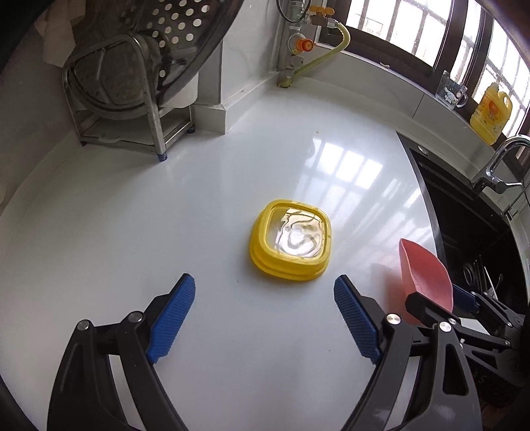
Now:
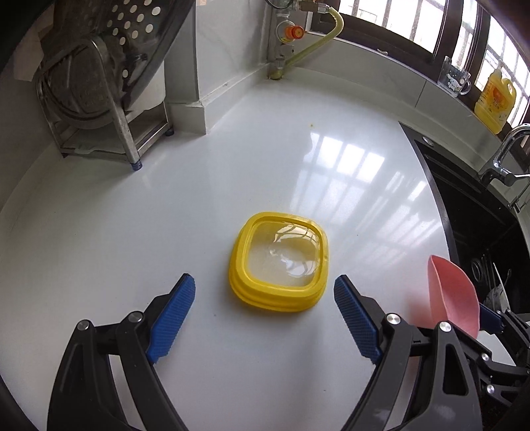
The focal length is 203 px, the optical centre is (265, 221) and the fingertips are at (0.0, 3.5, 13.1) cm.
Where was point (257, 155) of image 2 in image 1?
[269, 156]
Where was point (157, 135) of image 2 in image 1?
[182, 131]
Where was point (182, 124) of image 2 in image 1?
[203, 124]
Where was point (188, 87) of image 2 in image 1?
[211, 90]
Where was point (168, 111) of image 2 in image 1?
[192, 111]
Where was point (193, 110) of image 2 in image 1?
[215, 112]
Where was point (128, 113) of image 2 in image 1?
[161, 109]
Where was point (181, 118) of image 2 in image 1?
[202, 119]
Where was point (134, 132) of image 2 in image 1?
[163, 127]
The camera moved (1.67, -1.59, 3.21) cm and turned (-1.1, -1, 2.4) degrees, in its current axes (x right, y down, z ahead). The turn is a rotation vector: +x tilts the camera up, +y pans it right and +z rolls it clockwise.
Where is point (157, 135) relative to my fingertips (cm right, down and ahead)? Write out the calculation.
Same point in image 1: (182, 131)
Lens distortion: too large to triangulate
Depth: about 20.5 cm
Right of the camera: about -13.0 cm
Down from the camera: about -10.5 cm
Offset = (right, down, depth) - fingertips = (-13.0, -10.5, 20.5) - (0.0, 3.5, 13.1) = (-13.0, -14.0, 7.4) cm
If I closed now, would that point be between the fingertips? no
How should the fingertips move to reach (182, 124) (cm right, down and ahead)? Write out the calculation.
Same point in image 1: (203, 124)
Lens distortion: too large to triangulate
Depth: about 22.6 cm
Right of the camera: about -10.7 cm
Down from the camera: about -12.6 cm
Offset = (right, down, depth) - fingertips = (-10.7, -12.6, 22.6) - (0.0, 3.5, 13.1) = (-10.7, -16.1, 9.5) cm
If I closed now, would that point be between the fingertips? no
